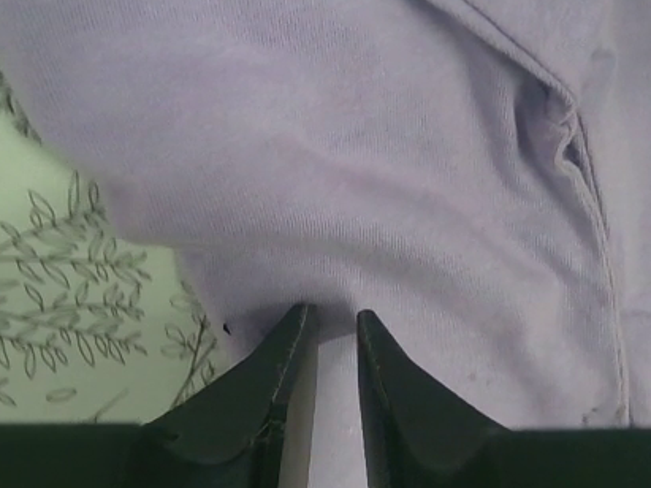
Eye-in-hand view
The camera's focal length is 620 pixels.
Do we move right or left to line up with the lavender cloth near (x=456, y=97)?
I'm going with right.
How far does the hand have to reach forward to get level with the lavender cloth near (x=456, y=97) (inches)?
I'd say 1.4 in.
